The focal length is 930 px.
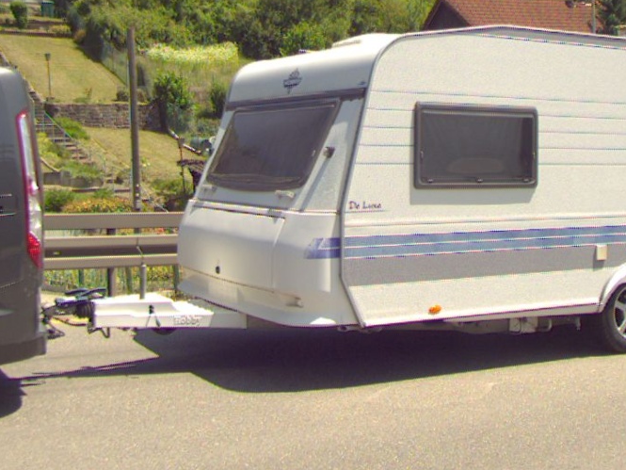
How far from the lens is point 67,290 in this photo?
5496mm

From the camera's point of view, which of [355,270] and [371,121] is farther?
[371,121]

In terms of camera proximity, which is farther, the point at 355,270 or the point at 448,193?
the point at 355,270

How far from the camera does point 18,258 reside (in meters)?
5.16

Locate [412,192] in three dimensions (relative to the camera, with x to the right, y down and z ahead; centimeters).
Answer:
(70, -30, 657)

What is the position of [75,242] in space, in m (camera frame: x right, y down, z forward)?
(-1.34, 0.04, 5.26)

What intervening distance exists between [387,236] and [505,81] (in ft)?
4.60

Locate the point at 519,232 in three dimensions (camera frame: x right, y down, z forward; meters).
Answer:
(1.52, -0.03, 6.89)

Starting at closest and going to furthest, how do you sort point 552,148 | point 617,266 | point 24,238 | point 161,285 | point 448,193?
point 24,238, point 161,285, point 448,193, point 552,148, point 617,266

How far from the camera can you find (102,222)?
5.42m

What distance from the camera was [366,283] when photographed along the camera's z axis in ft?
23.1

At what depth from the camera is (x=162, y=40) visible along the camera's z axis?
50.6 metres

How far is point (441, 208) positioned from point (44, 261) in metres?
2.78

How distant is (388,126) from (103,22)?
44.2 meters

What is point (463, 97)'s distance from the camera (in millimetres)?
6534

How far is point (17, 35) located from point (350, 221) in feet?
153

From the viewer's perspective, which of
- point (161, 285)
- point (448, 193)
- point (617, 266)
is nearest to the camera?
point (161, 285)

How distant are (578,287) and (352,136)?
220 cm

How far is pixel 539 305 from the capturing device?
23.2ft

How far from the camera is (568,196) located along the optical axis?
7105mm

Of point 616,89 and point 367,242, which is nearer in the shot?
point 367,242

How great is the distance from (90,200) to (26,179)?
380 millimetres

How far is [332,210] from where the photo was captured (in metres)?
7.25
